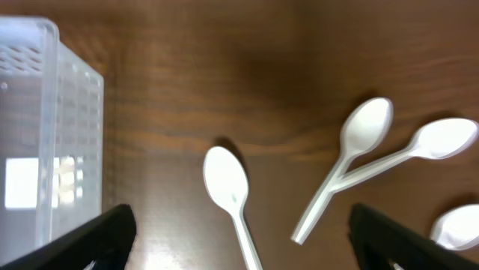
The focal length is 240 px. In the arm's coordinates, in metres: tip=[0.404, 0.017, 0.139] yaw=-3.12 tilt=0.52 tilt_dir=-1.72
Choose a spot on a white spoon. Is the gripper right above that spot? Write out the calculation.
White spoon: at (446, 136)
Where the gripper would land: (224, 182)
Error right in the image ≈ 0.235 m
Error up in the image ≈ 0.048 m
Image right, in the arm's axes = (cos(yaw), sin(yaw)) = (cos(-3.12), sin(-3.12)) = (-1.000, -0.022)
Image up, in the arm's axes = (-sin(yaw), cos(yaw)) = (0.022, -1.000)
Move = error right · image right + error up · image up = 0.235 · (-1.000, -0.022) + 0.048 · (0.022, -1.000) = (-0.234, -0.053) m
Goal = tip + move = (0.404, 0.017) + (-0.234, -0.053) = (0.170, -0.036) m
Length of the move = √((-0.234)² + (-0.053)²) = 0.240 m
Lined up (within 0.02 m)? 0.240 ≥ 0.02, so no
